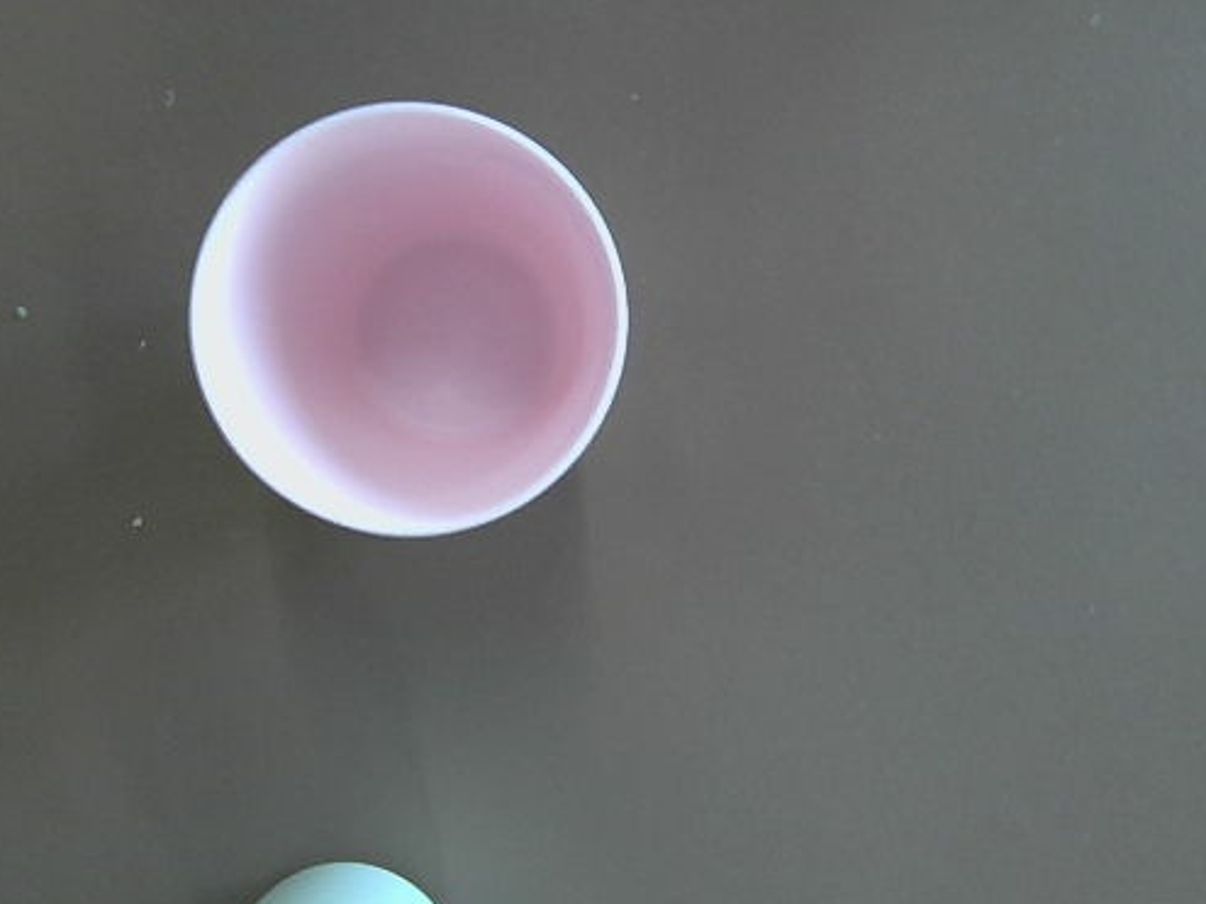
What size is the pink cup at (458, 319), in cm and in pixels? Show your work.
True size: about 7.7 cm
Endpoints: (191, 319), (624, 319)
Apparent size = 624 - 191 = 433 px
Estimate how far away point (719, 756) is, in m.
0.28
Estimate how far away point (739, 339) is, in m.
0.27
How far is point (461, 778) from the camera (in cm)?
28.4
